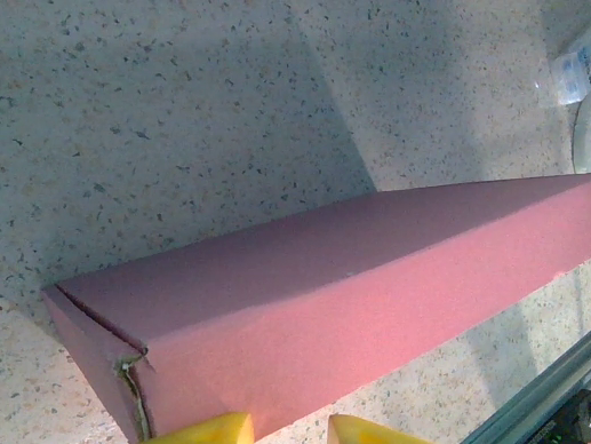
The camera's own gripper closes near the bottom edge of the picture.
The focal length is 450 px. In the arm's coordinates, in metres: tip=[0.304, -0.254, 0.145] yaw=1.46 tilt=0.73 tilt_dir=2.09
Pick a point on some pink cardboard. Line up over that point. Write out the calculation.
Pink cardboard: at (266, 320)
Going straight down, the gripper lands at: (273, 428)
Error right in the picture ≈ -0.002 m
Error up in the picture ≈ 0.025 m
Picture right, in the arm's axes = (cos(yaw), sin(yaw)) = (cos(1.46), sin(1.46)) = (0.111, 0.994)
Picture up, in the arm's axes = (-sin(yaw), cos(yaw)) = (-0.994, 0.111)
Move = error right × picture right + error up × picture up = -0.002 × (0.111, 0.994) + 0.025 × (-0.994, 0.111) = (-0.025, 0.001) m
New position = tip + move = (0.304, -0.254) + (-0.025, 0.001) = (0.279, -0.253) m
Distance to move = √((-0.025)² + 0.001²) = 0.025 m
Already lined up (within 0.02 m)? 0.025 ≥ 0.02, so no
